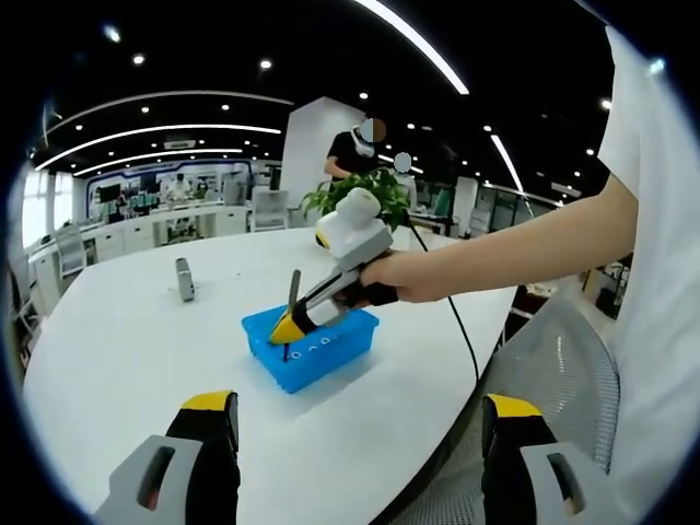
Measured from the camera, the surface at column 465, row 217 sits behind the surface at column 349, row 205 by 5.16 m.
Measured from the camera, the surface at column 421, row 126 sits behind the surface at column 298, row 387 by 3.02 m.
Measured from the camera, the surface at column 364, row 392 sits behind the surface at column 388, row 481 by 0.11 m.
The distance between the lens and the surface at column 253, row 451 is 0.16 m.
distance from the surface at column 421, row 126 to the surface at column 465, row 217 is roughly 2.85 m
